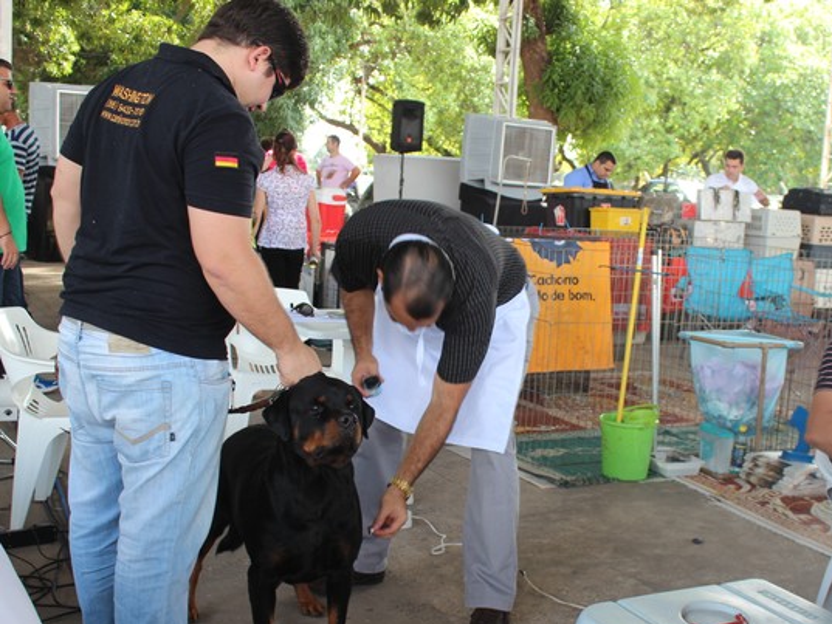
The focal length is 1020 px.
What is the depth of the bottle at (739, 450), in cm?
554.7
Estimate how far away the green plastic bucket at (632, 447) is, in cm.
525.8
